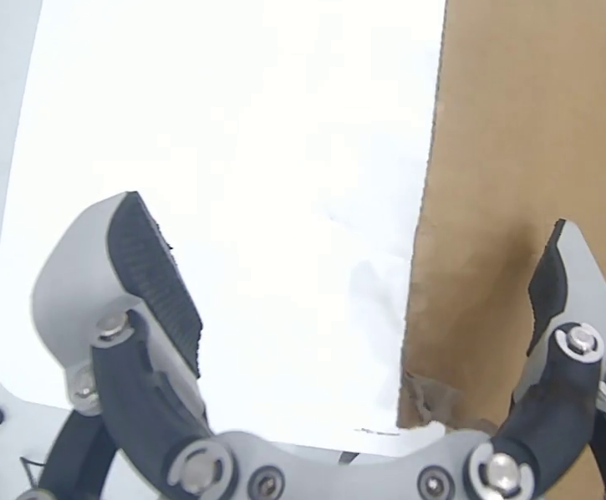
Q: Next: depth of point <58, 149> minus depth of point <394, 230>.
A) 0.06m
B) 0.03m
C) 0.02m
A: A)
Q: Next: depth of point <215, 379> minus depth of point <64, 336>.
A) 0.27m
B) 0.16m
A: A)
Q: Distance of point <333, 2> from the lens?
A) 0.33m
B) 0.68m
C) 0.16m
A: A)
Q: Estimate the distance between the camera and point <318, 196>.
A) 0.22m
B) 0.15m
C) 0.34m
D) 0.10m
A: C)
Q: Distance of point <64, 336> relative to point <58, 149>?
A) 0.36m
B) 0.25m
C) 0.18m
A: A)
Q: Distance of point <201, 208> from the lens?
A) 0.09m
B) 0.18m
C) 0.36m
A: C)
Q: What is the true 3D distance from point <318, 196> to point <201, 208>?
A) 0.05m
B) 0.10m
A: B)
